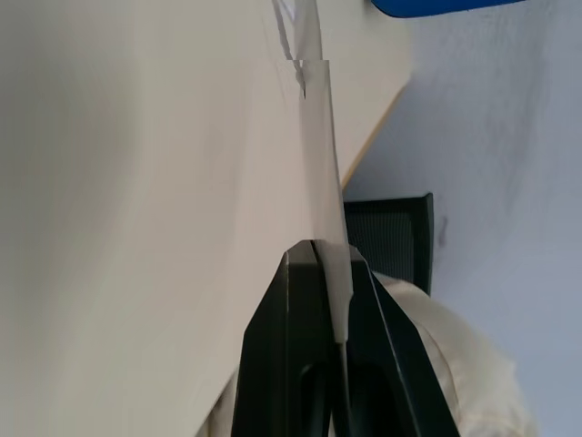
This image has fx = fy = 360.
Check if the surface at (271, 303) is closer to camera than the surface at (391, 245). Yes or no?

Yes

Check if the surface at (480, 97) is closer to camera than the surface at (352, 334). Yes or no?

No

Check if the surface at (394, 336) is closer to camera than the surface at (515, 143). Yes or no?

Yes

What is the depth value of the surface at (442, 175)? A rough figure will do. Tell me briefly.

Looks like 33 inches.

The surface at (515, 143) to the surface at (352, 334), how far? A rough figure will do. Tell me briefly.

Straight line: 34 inches.

